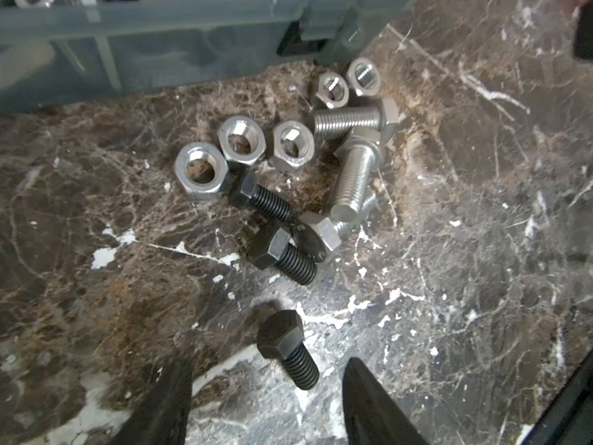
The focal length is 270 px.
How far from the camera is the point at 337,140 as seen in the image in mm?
171

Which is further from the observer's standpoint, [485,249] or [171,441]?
[485,249]

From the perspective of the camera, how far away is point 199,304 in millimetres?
125

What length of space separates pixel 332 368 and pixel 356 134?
4.69 inches

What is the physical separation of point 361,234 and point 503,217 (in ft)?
0.436

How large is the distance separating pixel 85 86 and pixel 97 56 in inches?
0.85

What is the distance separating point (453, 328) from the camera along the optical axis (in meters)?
0.191

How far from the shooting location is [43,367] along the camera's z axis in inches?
3.84

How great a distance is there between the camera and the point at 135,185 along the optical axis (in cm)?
12.0

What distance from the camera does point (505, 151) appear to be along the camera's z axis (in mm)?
239

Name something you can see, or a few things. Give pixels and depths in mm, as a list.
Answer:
- lone black screw (286, 347): 119 mm

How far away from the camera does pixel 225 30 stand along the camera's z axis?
10.4cm

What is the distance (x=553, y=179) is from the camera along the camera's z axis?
0.858ft

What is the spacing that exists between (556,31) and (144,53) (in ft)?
1.284

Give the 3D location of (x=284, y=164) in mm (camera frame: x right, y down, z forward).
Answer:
(-7, -29, 144)

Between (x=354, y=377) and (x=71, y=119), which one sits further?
(x=71, y=119)

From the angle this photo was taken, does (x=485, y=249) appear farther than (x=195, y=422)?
Yes

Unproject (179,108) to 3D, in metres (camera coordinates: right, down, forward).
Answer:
(-0.061, -0.055, 0.133)
